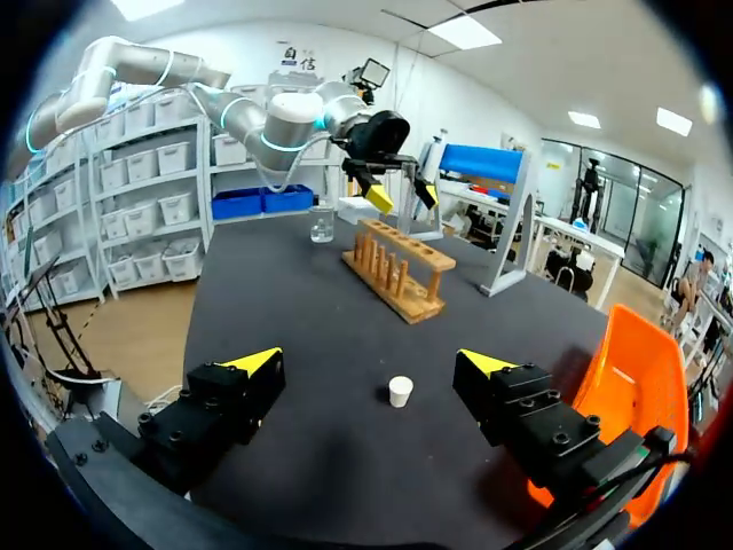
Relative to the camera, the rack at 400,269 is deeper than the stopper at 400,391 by 15 cm.
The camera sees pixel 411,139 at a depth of 274 cm.
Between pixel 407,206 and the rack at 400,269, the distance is 10 cm.
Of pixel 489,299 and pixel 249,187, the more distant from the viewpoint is pixel 249,187.
